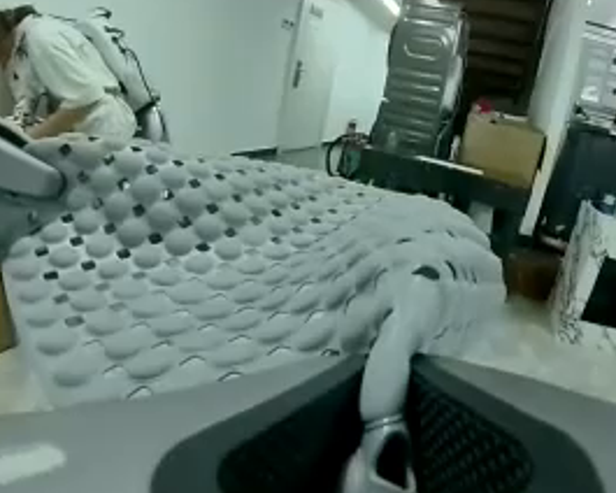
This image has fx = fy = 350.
Depth of the spot at <607, 187> from the viewer? (Unit: metres) Digits only.

1.87

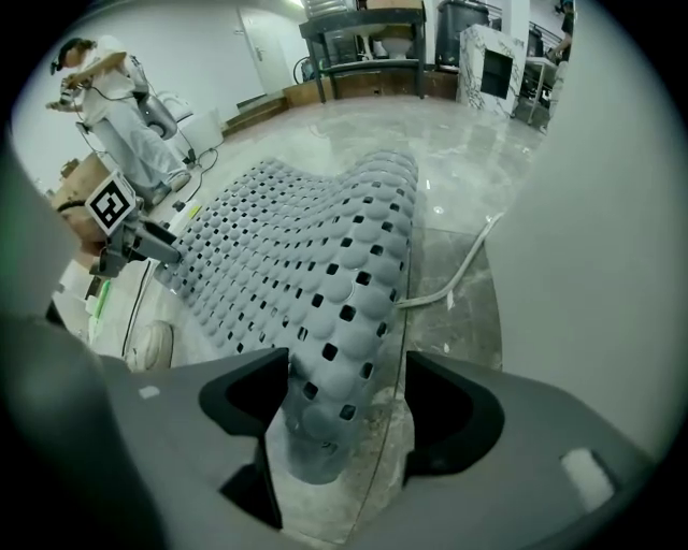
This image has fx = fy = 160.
Depth of the mat at pixel <312, 247> from the viewer? (Unit: metres) Digits only.

0.13

